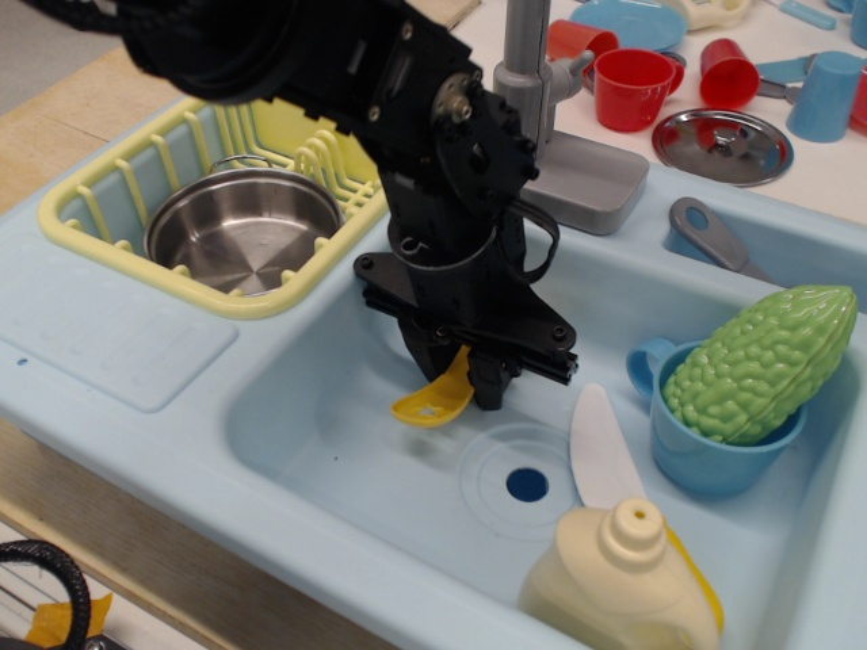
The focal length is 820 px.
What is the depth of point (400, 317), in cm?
35.5
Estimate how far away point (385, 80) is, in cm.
21.3
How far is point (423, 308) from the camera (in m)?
0.336
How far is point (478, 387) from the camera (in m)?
0.362
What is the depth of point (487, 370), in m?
0.342
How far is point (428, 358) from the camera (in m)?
0.368
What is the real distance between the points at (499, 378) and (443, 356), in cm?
4.5
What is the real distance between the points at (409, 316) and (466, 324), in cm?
3.6
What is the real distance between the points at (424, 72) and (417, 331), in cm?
14.8
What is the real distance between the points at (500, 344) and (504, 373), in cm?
1.4
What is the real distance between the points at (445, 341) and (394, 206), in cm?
10.2
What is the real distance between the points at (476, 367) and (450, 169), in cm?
11.7
